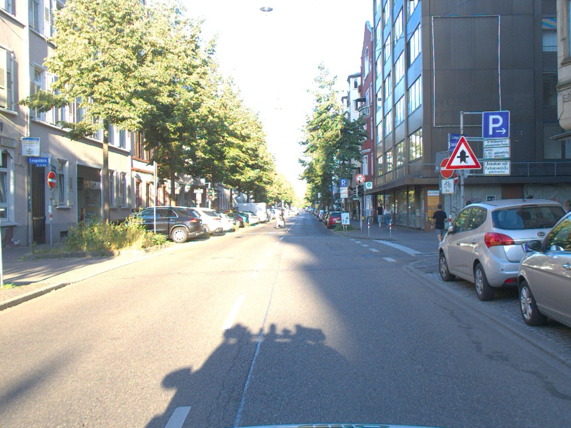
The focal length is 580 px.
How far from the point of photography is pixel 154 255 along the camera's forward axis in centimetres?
2039

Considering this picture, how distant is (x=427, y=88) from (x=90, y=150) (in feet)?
66.5

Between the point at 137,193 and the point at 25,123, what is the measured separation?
18068 mm

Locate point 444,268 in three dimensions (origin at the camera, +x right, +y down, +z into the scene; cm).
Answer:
(359, 116, 1286)

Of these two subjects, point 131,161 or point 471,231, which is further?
point 131,161

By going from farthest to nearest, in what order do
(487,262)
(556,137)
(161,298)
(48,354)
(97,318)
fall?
1. (556,137)
2. (161,298)
3. (487,262)
4. (97,318)
5. (48,354)

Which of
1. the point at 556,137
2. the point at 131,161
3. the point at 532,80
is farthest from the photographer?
the point at 131,161

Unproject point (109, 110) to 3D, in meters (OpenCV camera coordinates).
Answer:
(-6.56, -3.71, 21.86)

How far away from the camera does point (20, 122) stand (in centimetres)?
2597

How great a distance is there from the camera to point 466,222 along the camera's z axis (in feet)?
35.6

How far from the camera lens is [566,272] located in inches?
241

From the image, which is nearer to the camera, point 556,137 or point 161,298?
point 161,298

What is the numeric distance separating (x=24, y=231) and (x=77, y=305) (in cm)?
1854

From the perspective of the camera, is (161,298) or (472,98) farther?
(472,98)

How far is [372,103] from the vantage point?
2356 inches

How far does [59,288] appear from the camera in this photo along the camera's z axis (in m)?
11.9

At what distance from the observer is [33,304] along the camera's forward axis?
9.81 metres

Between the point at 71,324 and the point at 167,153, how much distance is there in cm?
2980

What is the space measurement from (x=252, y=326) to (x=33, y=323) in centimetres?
309

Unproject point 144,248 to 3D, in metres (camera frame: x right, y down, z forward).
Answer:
(-5.21, 1.22, 21.62)

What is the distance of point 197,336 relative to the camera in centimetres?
695

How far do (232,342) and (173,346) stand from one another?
656 mm

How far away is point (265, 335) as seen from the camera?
6938mm
